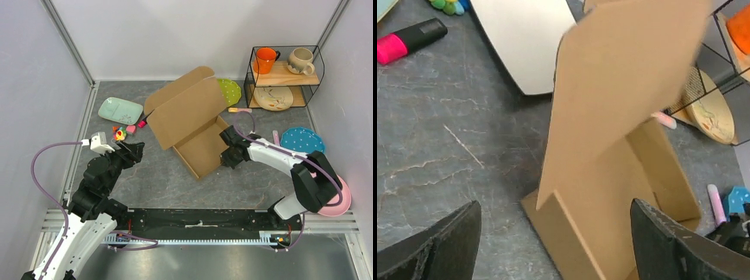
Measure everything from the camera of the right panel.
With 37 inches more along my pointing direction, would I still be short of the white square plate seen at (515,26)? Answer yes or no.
No.

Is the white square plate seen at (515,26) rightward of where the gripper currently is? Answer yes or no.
No.

